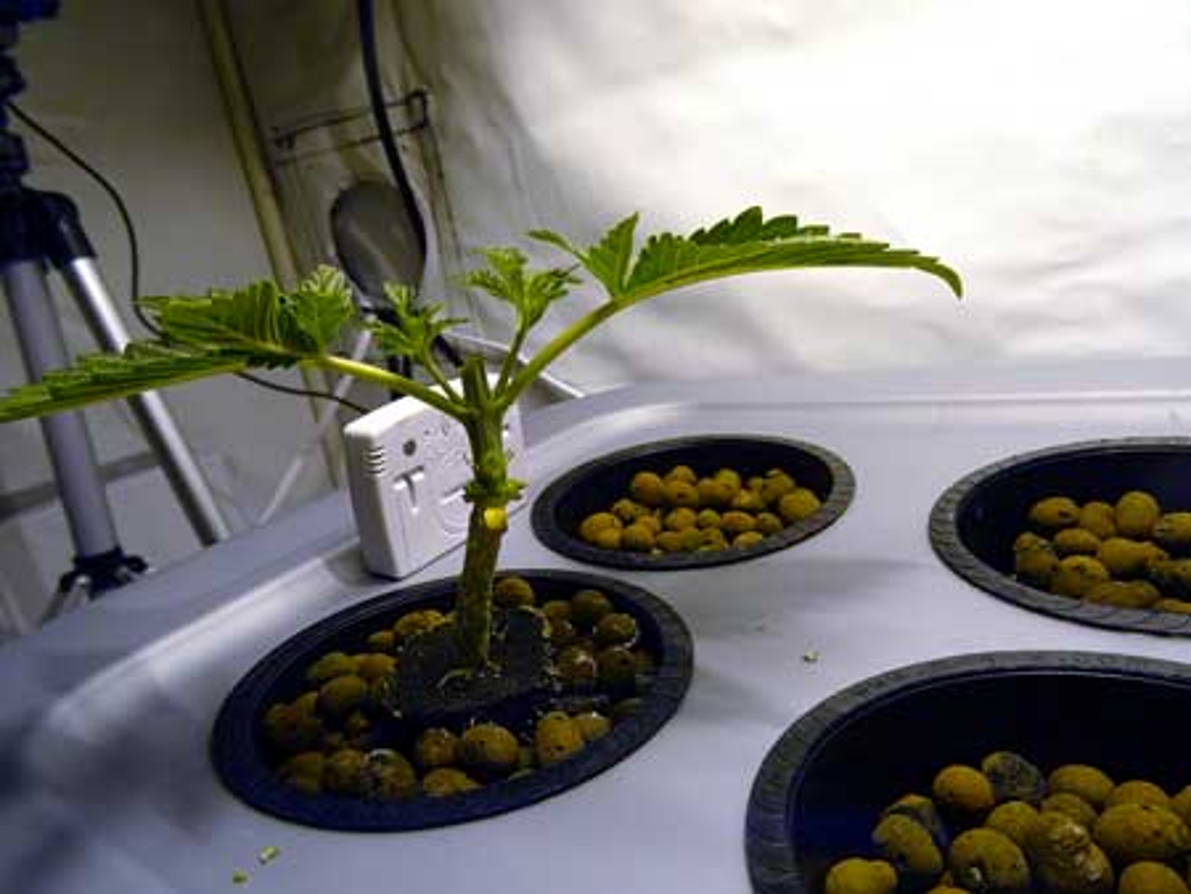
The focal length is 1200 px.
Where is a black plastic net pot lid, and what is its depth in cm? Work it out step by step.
Position in the image: (702, 461)
Edges: (533, 514), (850, 474)
Apparent size = sqrt((850 - 533)^2 + (514 - 474)^2) = 320 px
Real size: about 14.5 cm
Depth = focal length * real size / apparent size = 1200 * 14.5 / 320 = 54.4 cm
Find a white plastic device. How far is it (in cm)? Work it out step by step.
Position in the image: (414, 482)
Edges: (371, 569), (448, 416)
Apparent size = sqrt((448 - 371)^2 + (569 - 416)^2) = 171 px
Real size: about 6.8 cm
Depth = focal length * real size / apparent size = 1200 * 6.8 / 171 = 47.7 cm
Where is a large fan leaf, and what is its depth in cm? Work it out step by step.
Position in the image: (731, 252)
Edges: (535, 236), (948, 268)
Apparent size = sqrt((948 - 535)^2 + (268 - 236)^2) = 414 px
Real size: about 12.1 cm
Depth = focal length * real size / apparent size = 1200 * 12.1 / 414 = 35.1 cm
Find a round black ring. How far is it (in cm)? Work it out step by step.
Position in the image: (459, 808)
Edges: (215, 760), (692, 670)
Apparent size = sqrt((692 - 215)^2 + (760 - 670)^2) = 485 px
Real size: about 15.5 cm
Depth = focal length * real size / apparent size = 1200 * 15.5 / 485 = 38.4 cm
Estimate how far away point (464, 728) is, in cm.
39.1
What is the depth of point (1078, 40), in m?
0.532
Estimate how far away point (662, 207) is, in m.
0.667
